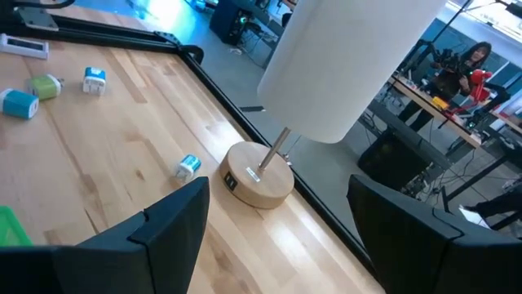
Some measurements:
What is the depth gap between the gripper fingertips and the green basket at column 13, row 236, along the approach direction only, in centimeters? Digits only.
9.3
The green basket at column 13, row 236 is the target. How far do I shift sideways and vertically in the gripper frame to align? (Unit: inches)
8.9 to the left; 4.0 down
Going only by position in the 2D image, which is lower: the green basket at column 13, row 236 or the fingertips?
the green basket at column 13, row 236
